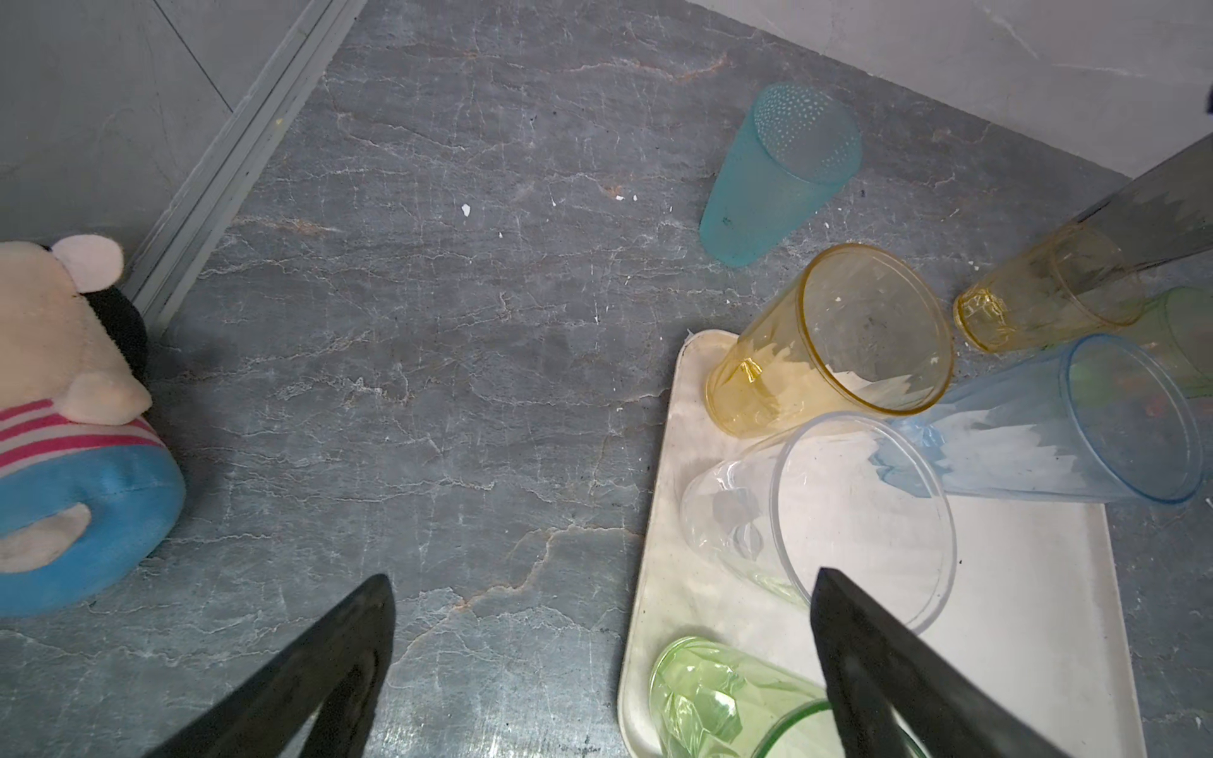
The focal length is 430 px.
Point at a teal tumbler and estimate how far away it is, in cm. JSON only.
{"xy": [793, 156], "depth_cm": 26.9}
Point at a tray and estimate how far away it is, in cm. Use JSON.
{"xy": [1030, 625], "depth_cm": 32.2}
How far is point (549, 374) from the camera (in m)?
0.313
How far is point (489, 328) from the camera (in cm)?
31.5
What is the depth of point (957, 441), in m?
0.276
